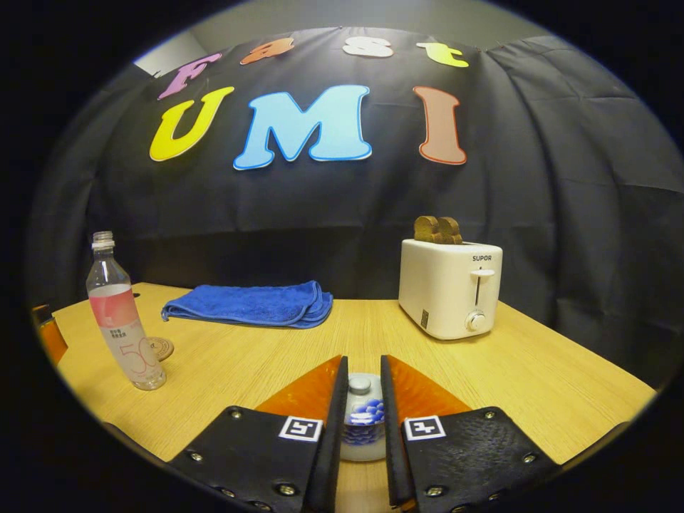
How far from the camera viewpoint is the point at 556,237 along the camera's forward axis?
16.12 inches

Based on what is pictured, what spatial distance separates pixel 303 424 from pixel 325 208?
0.495 meters

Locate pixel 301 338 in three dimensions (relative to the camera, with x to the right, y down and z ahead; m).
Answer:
(-0.069, 0.151, 0.351)

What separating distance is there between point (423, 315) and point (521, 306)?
0.391 meters

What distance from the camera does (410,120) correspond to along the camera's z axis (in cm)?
49.4

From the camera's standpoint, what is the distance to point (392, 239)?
20.96 inches

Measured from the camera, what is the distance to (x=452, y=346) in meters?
0.293

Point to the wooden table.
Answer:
(547,371)

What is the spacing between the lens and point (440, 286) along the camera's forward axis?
307mm

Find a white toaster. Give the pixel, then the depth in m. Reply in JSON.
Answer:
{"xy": [449, 288], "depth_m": 0.298}

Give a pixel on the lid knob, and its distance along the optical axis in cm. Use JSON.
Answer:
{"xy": [360, 385], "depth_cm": 11.0}

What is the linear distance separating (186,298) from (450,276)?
0.526m

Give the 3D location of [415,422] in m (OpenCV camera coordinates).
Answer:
(0.025, 0.069, 0.060)

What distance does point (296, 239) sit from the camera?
1.738 ft

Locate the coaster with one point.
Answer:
(158,348)

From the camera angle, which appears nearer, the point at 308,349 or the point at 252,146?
the point at 308,349

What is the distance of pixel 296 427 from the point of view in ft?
0.196

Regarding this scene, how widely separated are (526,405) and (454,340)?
0.613 ft

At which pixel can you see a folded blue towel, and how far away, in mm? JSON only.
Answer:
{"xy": [248, 305], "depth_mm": 430}

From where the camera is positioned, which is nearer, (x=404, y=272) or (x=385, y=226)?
(x=404, y=272)

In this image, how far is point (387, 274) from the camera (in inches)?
21.50

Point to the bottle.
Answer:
[117,321]

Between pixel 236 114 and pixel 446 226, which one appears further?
pixel 236 114
